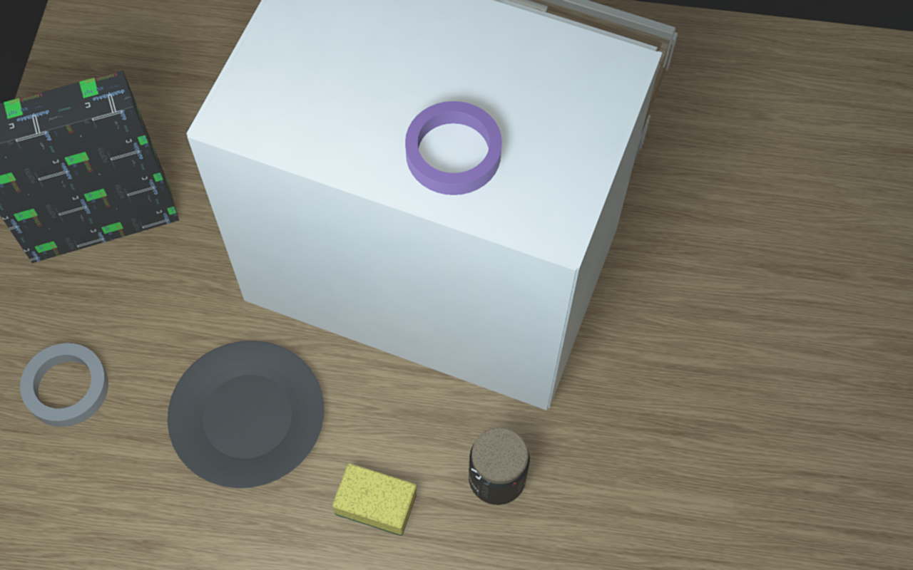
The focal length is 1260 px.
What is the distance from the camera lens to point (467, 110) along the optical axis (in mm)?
1350

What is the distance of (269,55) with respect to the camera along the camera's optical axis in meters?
1.407

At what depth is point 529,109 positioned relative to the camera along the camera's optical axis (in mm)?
1379

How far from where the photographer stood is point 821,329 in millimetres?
1730

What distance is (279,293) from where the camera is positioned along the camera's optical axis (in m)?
1.670

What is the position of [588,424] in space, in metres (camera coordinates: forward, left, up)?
(1.669, -0.175, -0.184)

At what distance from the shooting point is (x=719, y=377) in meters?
1.698

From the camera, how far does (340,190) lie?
1.336 metres

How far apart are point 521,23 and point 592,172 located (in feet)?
0.676

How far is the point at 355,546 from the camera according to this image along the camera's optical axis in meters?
1.597

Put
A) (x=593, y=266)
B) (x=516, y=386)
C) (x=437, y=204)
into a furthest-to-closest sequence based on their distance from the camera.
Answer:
1. (x=516, y=386)
2. (x=593, y=266)
3. (x=437, y=204)

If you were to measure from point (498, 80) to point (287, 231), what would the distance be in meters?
0.308

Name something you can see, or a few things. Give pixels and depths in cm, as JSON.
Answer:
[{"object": "jar", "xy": [498, 466], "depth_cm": 153.7}, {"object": "plate", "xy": [245, 414], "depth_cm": 166.8}]

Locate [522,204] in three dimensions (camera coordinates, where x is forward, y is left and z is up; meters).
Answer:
(1.329, -0.069, 0.085)

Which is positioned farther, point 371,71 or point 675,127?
point 675,127

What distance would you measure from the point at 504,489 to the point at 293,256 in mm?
386

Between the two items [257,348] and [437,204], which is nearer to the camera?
[437,204]

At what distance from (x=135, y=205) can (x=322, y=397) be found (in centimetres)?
37.0
